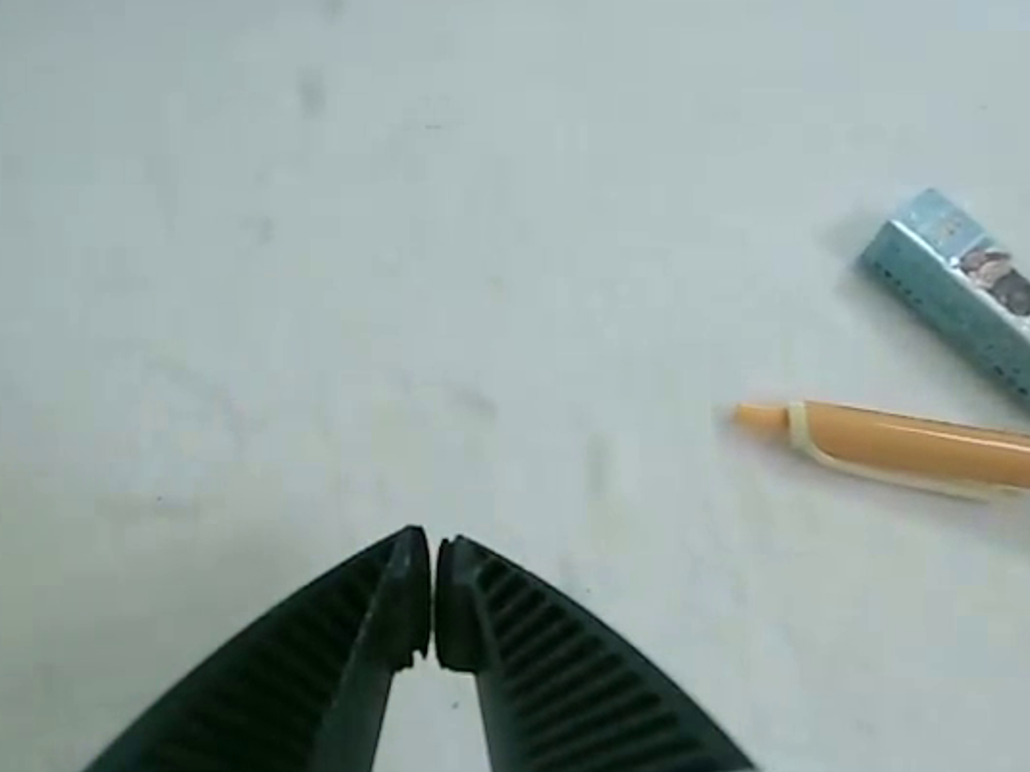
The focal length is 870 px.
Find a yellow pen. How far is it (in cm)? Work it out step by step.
Position in the image: (936, 453)
Edges: (899, 484), (910, 417)
Size in pixels = √((910 - 899)² + (484 - 417)²) = 68 px
Physical size ≈ 1.4 cm
Depth = focal length × physical size / size in pixels = 870 × 1.4 / 68 = 17.9 cm
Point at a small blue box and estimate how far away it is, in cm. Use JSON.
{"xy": [975, 307], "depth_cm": 18.6}
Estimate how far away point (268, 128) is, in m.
0.224
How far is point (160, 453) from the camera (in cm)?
19.7
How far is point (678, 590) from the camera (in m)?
0.182
